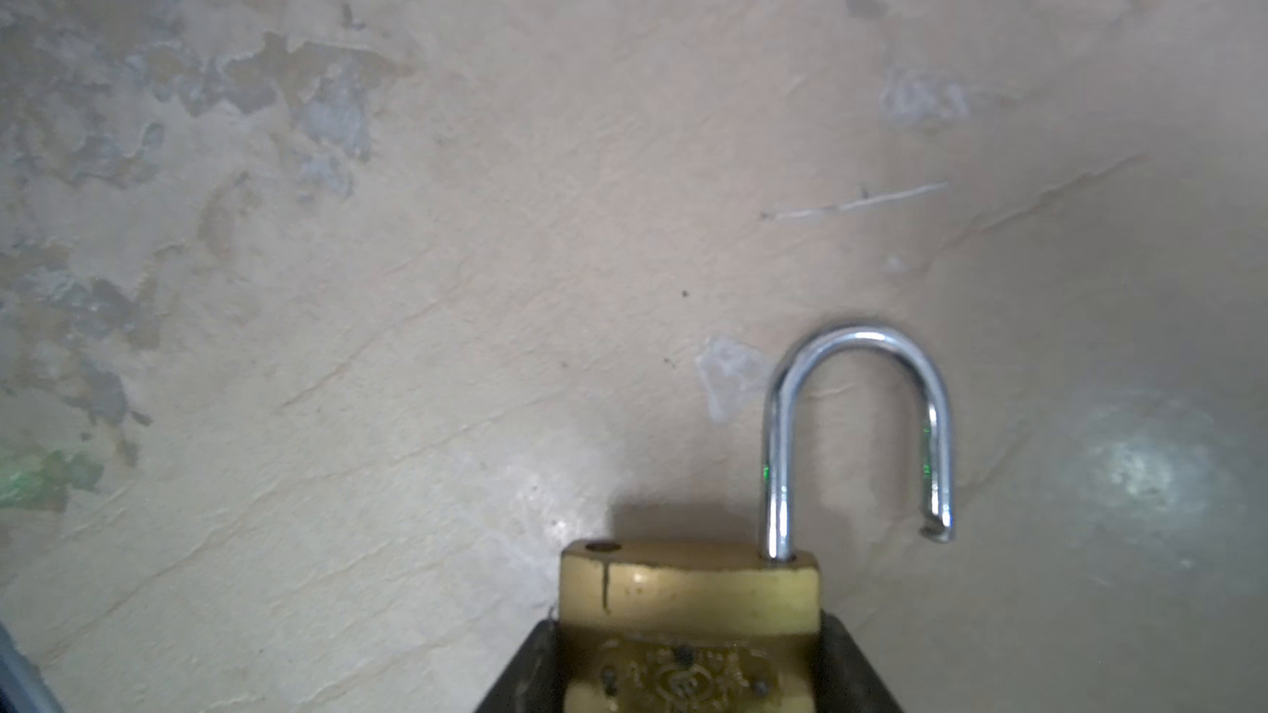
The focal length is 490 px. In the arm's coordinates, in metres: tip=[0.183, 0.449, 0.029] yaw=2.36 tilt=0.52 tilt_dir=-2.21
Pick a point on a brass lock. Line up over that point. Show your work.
Brass lock: at (686, 621)
Spot straight below the gripper: (680, 654)
Error right in the image ≈ 0.003 m
Error up in the image ≈ 0.011 m
Image right, in the arm's axes = (cos(yaw), sin(yaw)) = (cos(2.36), sin(2.36)) = (-0.710, 0.704)
Image up, in the arm's axes = (-sin(yaw), cos(yaw)) = (-0.704, -0.710)
Move = error right * image right + error up * image up = 0.003 * (-0.710, 0.704) + 0.011 * (-0.704, -0.710) = (-0.010, -0.006) m
Target = tip + move = (0.183, 0.449) + (-0.010, -0.006) = (0.173, 0.443) m
Distance to move = sqrt((-0.010)^2 + (-0.006)^2) = 0.012 m
Lined up before the move (within 0.02 m)? 0.012 < 0.02, so yes
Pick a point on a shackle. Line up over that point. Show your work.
Shackle: at (840, 338)
Spot straight below the gripper: (680, 654)
Error right in the image ≈ 0.035 m
Error up in the image ≈ 0.059 m
Image right, in the arm's axes = (cos(yaw), sin(yaw)) = (cos(2.36), sin(2.36)) = (-0.710, 0.704)
Image up, in the arm's axes = (-sin(yaw), cos(yaw)) = (-0.704, -0.710)
Move = error right * image right + error up * image up = 0.035 * (-0.710, 0.704) + 0.059 * (-0.704, -0.710) = (-0.066, -0.017) m
Target = tip + move = (0.183, 0.449) + (-0.066, -0.017) = (0.117, 0.432) m
Distance to move = sqrt((-0.066)^2 + (-0.017)^2) = 0.068 m
Lined up before the move (within 0.02 m)? 0.068 >= 0.02, so no
